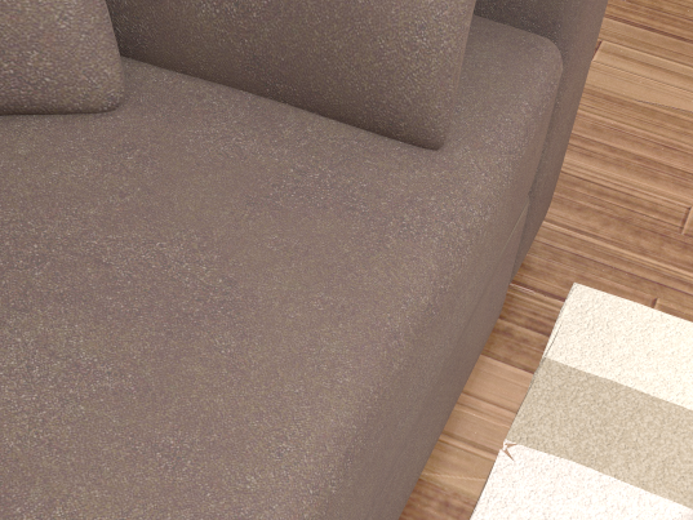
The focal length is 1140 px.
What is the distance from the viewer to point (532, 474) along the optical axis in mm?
1606

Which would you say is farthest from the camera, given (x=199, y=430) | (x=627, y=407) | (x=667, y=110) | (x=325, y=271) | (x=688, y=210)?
(x=667, y=110)

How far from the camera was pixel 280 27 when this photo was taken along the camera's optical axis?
1.17 metres

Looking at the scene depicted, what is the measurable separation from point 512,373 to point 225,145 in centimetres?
74

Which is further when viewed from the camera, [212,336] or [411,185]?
[411,185]

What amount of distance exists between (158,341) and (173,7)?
15.0 inches

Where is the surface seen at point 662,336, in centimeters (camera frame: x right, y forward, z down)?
(50, 181, 12)

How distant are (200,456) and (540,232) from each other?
117 cm

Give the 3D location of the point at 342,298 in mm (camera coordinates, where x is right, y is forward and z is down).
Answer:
(-4, 1056, 36)

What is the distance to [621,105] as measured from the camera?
88.9 inches

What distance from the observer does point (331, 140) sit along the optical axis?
1207 mm

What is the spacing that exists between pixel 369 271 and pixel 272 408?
7.4 inches

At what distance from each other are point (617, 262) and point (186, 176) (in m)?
1.02

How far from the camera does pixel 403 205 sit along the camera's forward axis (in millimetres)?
1156

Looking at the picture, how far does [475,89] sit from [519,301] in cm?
61

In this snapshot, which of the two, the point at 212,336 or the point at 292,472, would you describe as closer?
the point at 292,472

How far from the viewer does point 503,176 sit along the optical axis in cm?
125

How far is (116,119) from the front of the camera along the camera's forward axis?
3.86 feet

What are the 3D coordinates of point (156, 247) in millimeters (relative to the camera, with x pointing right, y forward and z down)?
(-175, 1062, -11)

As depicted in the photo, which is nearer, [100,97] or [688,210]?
[100,97]

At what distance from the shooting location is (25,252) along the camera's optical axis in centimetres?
104

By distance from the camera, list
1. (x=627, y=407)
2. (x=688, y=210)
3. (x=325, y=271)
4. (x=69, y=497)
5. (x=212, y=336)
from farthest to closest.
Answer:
(x=688, y=210)
(x=627, y=407)
(x=325, y=271)
(x=212, y=336)
(x=69, y=497)

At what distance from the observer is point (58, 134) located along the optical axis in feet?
3.77
